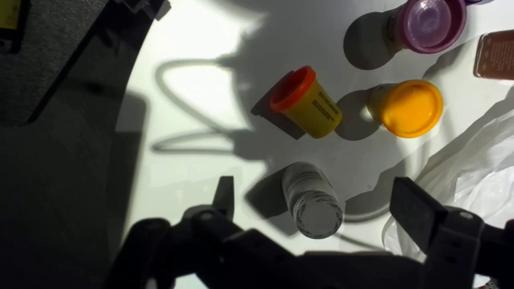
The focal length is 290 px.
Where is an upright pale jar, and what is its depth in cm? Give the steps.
Position in the image: (317, 212)
Edges: (289, 212), (332, 187)
Apparent size = sqrt((332 - 289)^2 + (212 - 187)^2) = 50 px
Physical size: about 4.4 cm
Depth = focal length * physical size / apparent size = 290 * 4.4 / 50 = 25.5 cm
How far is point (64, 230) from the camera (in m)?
0.352
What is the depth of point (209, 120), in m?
0.306
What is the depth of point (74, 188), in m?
0.330
